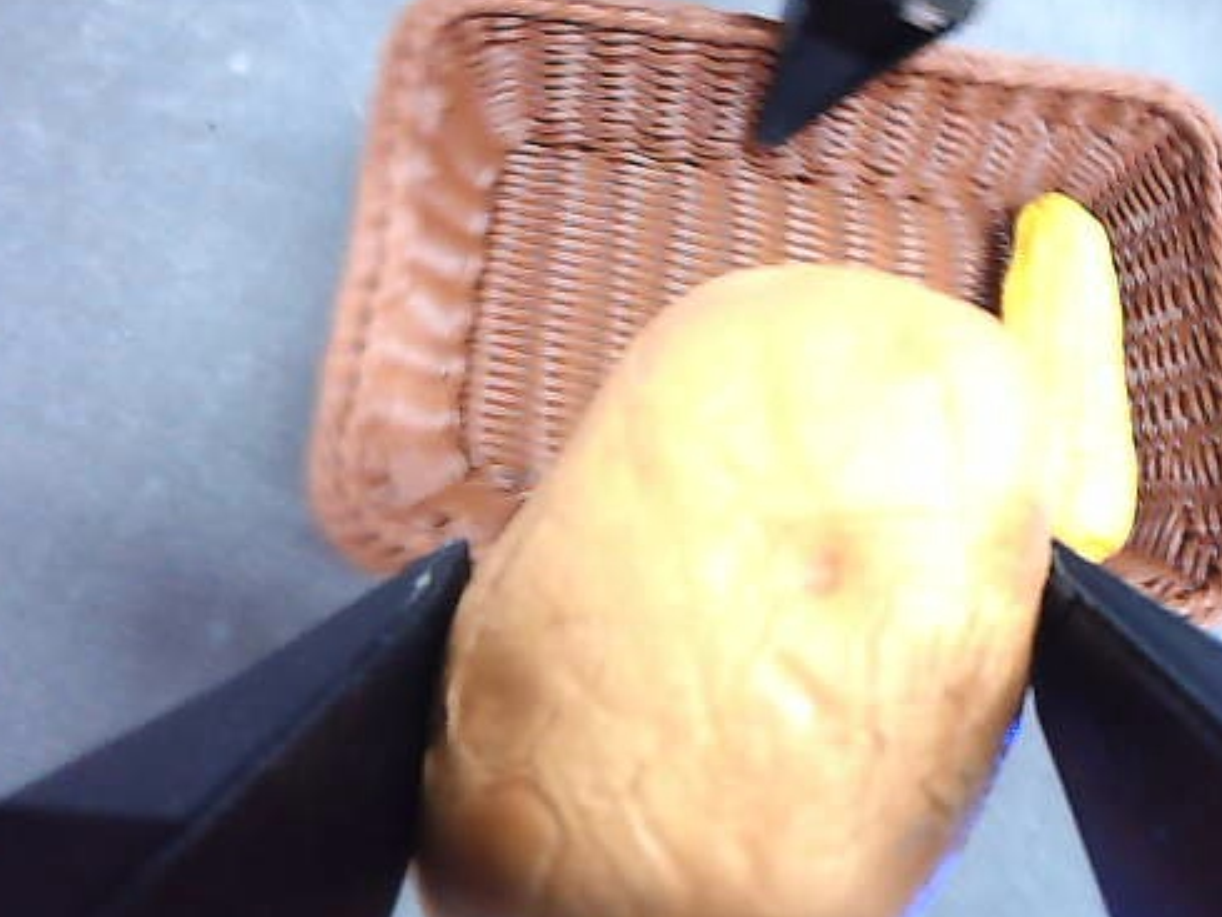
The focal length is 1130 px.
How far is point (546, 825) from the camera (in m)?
0.097
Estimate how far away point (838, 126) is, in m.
0.455
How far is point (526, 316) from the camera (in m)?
0.460
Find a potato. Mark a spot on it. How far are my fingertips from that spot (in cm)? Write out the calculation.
Where the fingertips would meet: pixel (743, 576), depth ≈ 13.3 cm
Potato: pixel (748, 605), depth ≈ 9.9 cm
Ahead = object depth - fingertip depth = 9.9 - 13.3 = -3.4 cm
Right of the fingertips ≈ 0.0 cm
Down from the fingertips ≈ -0.4 cm
Straight-line distance = √(ahead² + right² + down²) = √((-3.4)² + 0.0² + (-0.4)²) = 3.4 cm
